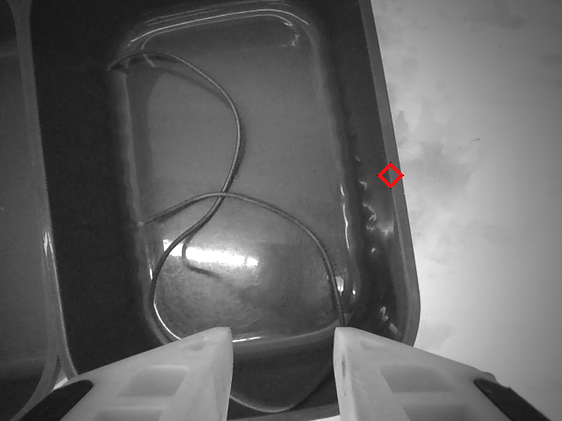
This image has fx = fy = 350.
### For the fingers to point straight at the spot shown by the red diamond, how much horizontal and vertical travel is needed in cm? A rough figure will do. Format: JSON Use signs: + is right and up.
{"right_cm": 5, "up_cm": 2}

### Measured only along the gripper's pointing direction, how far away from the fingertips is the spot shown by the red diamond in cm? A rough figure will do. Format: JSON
{"result_cm": 8}

